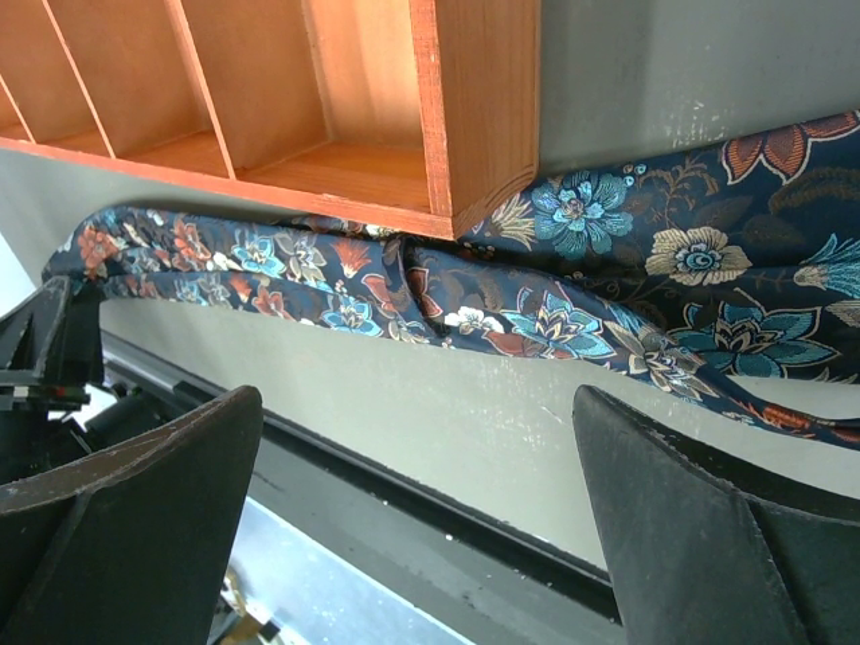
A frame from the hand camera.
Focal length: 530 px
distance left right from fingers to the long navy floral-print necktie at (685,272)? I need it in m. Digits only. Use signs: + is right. 0.077
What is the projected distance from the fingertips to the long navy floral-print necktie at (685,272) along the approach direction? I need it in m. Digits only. 0.027
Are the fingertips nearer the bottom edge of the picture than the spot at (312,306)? yes
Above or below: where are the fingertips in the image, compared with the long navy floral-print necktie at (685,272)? below
